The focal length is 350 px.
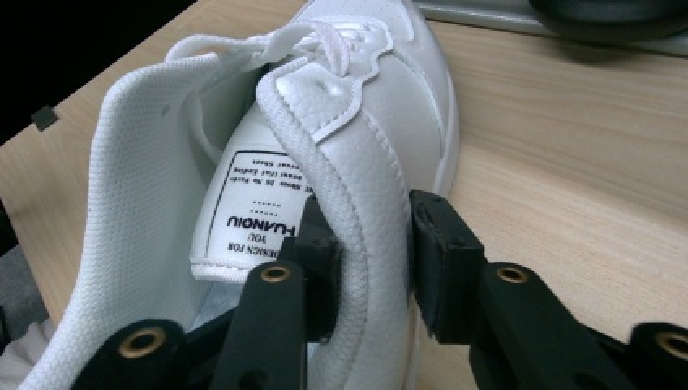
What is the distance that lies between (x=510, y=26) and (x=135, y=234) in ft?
0.79

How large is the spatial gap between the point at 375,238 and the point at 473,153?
12.2 cm

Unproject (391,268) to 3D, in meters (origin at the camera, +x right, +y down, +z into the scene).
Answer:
(0.011, 0.017, 0.083)

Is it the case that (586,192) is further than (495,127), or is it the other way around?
(495,127)

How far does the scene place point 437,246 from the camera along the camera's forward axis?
75mm

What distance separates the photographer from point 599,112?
0.17 m

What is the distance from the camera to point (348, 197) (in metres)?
0.08

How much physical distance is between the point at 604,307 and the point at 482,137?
96 millimetres

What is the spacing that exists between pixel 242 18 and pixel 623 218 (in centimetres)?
36.5

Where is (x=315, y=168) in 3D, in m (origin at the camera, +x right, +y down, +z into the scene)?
(-0.007, -0.006, 0.083)

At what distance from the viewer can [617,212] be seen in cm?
14.6

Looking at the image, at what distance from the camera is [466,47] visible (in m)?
0.23

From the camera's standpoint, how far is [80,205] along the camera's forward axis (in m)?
0.26

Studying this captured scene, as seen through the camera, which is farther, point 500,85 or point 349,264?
point 500,85

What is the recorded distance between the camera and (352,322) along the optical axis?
0.08 metres

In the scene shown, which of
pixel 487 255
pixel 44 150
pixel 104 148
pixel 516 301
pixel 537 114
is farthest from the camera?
pixel 44 150

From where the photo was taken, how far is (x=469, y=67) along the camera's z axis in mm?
221

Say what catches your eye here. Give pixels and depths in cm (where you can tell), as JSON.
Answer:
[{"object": "shoe", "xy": [357, 122]}, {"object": "padded collar", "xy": [338, 195], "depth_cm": 8.2}]
